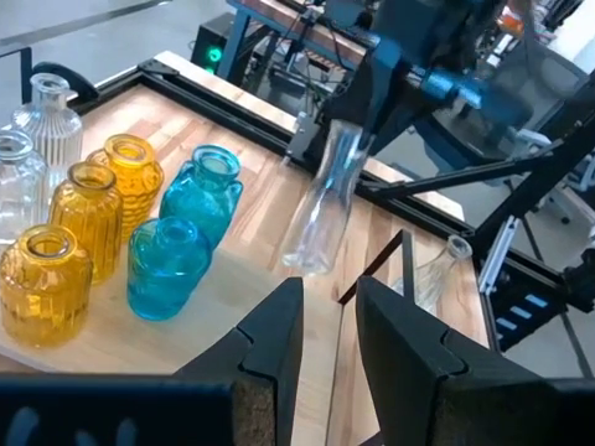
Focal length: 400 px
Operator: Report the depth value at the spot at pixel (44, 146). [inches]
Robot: 14 inches.
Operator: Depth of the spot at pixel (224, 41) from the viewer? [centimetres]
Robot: 205 centimetres.
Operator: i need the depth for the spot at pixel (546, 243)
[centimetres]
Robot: 327 centimetres.
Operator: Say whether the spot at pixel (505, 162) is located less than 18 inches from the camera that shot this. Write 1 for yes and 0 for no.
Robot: 0
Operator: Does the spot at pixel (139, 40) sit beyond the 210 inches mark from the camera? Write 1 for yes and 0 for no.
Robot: 0
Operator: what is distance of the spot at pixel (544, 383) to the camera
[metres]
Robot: 0.04 metres.
